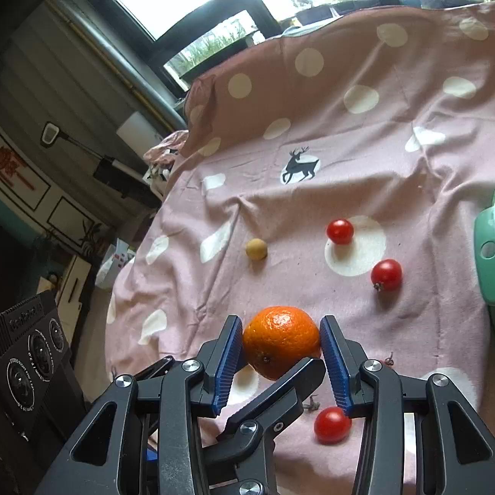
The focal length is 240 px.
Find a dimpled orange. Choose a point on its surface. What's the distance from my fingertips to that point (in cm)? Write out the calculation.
Where the fingertips would meet: pixel (283, 326), depth ≈ 12.9 cm
Dimpled orange: pixel (281, 338), depth ≈ 10.6 cm
Forward = object depth - fingertip depth = 10.6 - 12.9 = -2.3 cm
Right of the fingertips ≈ -0.1 cm
Down from the fingertips ≈ 0.0 cm
Distance = sqrt(forward^2 + right^2 + down^2) = sqrt((-2.3)^2 + (-0.1)^2 + 0.0^2) = 2.3 cm
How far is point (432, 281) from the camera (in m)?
0.168
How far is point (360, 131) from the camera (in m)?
0.328
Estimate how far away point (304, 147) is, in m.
0.379
